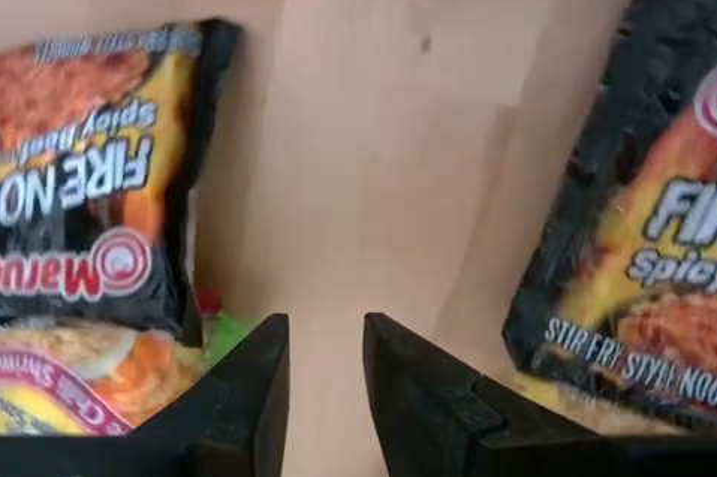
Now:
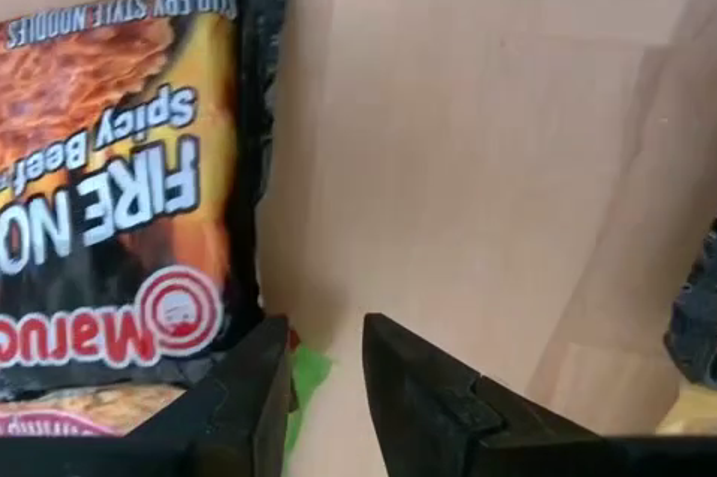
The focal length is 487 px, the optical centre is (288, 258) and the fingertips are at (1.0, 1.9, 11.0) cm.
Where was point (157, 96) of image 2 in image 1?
[130, 105]
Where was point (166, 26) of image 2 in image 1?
[145, 57]
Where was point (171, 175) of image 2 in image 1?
[130, 161]
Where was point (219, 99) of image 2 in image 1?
[174, 111]
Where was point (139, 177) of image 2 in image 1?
[108, 160]
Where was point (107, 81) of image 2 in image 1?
[96, 91]
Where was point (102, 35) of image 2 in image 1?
[99, 59]
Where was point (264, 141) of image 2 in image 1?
[205, 145]
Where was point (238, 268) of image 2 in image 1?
[168, 233]
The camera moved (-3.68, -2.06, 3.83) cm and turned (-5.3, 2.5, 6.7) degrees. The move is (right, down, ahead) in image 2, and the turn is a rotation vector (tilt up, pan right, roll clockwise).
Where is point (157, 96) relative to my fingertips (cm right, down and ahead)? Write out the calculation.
Same point in image 1: (130, 105)
Lens distortion: small
With the camera's turn undone = (130, 105) rotated by (5.3, -2.5, -6.7) degrees = (80, 73)
Disparity in x = 80 − 157 = -77 px
Pixels from centre = 80 − 288 = -208 px
Depth = (focal length × move right − pixels from centre × move ahead) ÷ disparity = (487 × (-3.68) − (-208) × 3.83) ÷ (-77) = (-1792.16 − (-796.64)) ÷ (-77) = -995.52 ÷ (-77) = 12.9 cm
Right of the camera = (x − centre x) × depth ÷ focal length = (157 − 288) × 12.9 ÷ 487 = -3.5 cm
Down from the camera = (y − centre y) × depth ÷ focal length = (96 − 258) × 12.9 ÷ 487 = -4.3 cm
From the fingertips = (right, down, depth) − fingertips = (-3.5, -4.3, 12.9) − (1.0, 1.9, 11.0) = (-4.5, -6.2, 1.9) cm
Between the fingers? no
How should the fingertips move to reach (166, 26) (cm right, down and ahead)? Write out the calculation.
Same point in image 1: (145, 57)
Lens distortion: small
With the camera's turn undone = (145, 57) rotated by (5.3, -2.5, -6.7) degrees = (88, 19)
Disparity in x = 88 − 166 = -78 px
Pixels from centre = 88 − 288 = -200 px
Depth = (focal length × move right − pixels from centre × move ahead) ÷ disparity = (487 × (-3.68) − (-200) × 3.83) ÷ (-78) = (-1792.16 − (-766)) ÷ (-78) = -1026.16 ÷ (-78) = 13.2 cm
Right of the camera = (x − centre x) × depth ÷ focal length = (166 − 288) × 13.2 ÷ 487 = -3.3 cm
Down from the camera = (y − centre y) × depth ÷ focal length = (26 − 258) × 13.2 ÷ 487 = -6.3 cm
From the fingertips = (right, down, depth) − fingertips = (-3.3, -6.3, 13.2) − (1.0, 1.9, 11.0) = (-4.3, -8.2, 2.2) cm
Between the fingers? no
